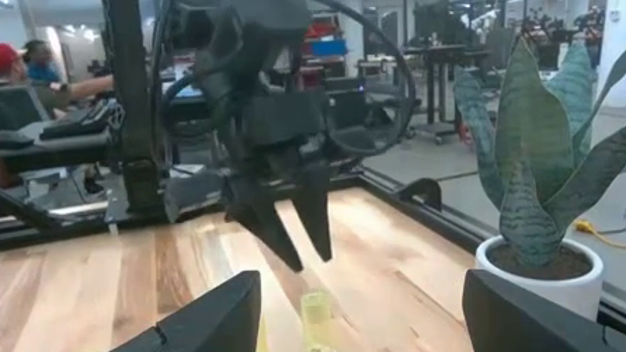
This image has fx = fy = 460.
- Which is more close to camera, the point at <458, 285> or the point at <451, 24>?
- the point at <458, 285>
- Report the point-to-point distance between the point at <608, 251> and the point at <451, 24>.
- approx. 2590 millimetres
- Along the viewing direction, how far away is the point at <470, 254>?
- approx. 539 millimetres
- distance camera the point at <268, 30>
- approx. 332 millimetres
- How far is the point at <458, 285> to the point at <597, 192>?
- approx. 197 millimetres
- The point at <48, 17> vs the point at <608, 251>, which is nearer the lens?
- the point at <608, 251>
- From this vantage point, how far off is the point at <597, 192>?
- approx. 310 millimetres
